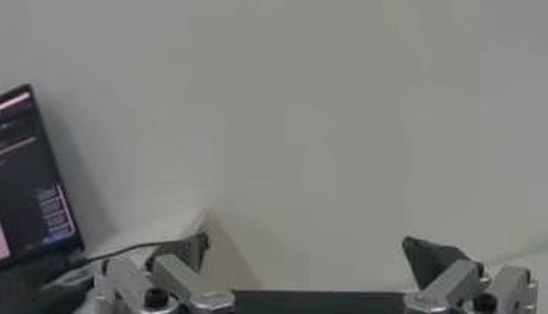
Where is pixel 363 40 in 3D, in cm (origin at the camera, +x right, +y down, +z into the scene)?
(11.7, -15.2, 64.0)

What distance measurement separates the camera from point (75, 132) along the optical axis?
75.6 cm

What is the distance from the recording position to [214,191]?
0.735m

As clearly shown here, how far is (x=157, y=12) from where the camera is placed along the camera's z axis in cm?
68.6

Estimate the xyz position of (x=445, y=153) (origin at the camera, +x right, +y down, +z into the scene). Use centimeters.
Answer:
(22.7, -0.5, 65.6)

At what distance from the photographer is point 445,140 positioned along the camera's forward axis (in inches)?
25.63

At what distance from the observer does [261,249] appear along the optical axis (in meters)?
0.743

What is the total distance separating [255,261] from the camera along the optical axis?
0.750 metres

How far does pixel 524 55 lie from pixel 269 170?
0.366m

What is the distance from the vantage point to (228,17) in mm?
668

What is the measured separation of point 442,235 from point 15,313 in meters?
0.516

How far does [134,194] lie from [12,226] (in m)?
0.187

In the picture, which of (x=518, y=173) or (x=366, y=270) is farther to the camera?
(x=366, y=270)

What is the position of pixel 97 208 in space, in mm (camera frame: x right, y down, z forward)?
(-270, 78, 780)

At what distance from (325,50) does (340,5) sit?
6.2cm

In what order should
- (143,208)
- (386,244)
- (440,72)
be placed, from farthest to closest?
(143,208)
(386,244)
(440,72)

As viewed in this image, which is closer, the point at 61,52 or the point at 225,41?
the point at 225,41

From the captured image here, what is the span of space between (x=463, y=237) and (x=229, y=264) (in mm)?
337

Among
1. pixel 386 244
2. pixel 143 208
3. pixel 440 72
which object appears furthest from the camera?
pixel 143 208

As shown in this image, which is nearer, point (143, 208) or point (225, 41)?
point (225, 41)

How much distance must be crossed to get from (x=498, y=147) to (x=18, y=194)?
68.2cm

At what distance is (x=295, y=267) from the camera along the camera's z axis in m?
0.739

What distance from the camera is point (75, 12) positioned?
0.710 meters
